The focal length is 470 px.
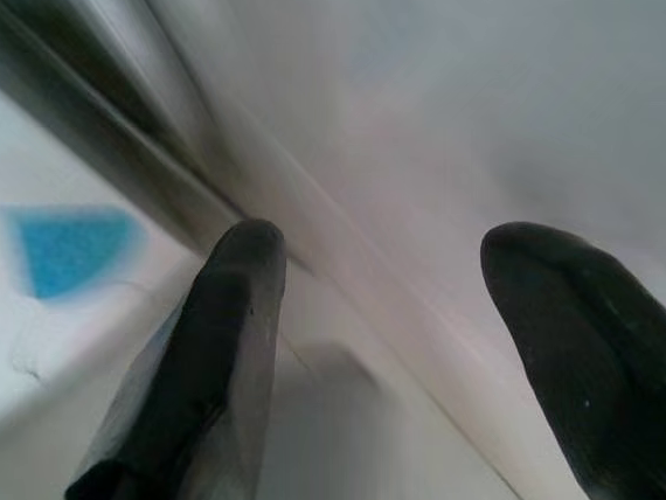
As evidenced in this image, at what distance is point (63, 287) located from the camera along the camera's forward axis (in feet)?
1.362

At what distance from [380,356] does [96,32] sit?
14.93 inches

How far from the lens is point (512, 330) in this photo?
9.2cm

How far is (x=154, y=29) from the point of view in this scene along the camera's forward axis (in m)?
0.342

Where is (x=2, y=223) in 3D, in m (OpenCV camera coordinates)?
(-0.224, -0.018, 0.325)

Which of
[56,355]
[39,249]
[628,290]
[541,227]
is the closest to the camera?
[628,290]

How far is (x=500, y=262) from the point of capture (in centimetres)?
9.3

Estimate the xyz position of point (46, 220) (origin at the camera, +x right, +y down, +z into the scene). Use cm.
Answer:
(-21.0, -2.2, 35.0)

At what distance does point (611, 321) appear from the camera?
63 mm

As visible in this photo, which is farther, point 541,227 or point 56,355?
point 56,355

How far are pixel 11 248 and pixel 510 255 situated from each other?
1.203 feet

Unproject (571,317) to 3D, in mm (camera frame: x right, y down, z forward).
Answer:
(36, 10, 69)

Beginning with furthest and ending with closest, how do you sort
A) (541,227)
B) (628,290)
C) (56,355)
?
(56,355) > (541,227) > (628,290)

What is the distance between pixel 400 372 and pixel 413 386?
0.019m

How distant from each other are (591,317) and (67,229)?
39.1cm

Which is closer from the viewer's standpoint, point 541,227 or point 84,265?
point 541,227

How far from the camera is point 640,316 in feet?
0.203

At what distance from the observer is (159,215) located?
18.45 inches

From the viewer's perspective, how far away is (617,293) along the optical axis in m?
0.065

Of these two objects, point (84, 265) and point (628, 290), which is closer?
point (628, 290)

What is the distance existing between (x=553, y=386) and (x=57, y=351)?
1.716 ft

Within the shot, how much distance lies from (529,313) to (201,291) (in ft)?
0.186

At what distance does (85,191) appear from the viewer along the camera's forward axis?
36.1cm
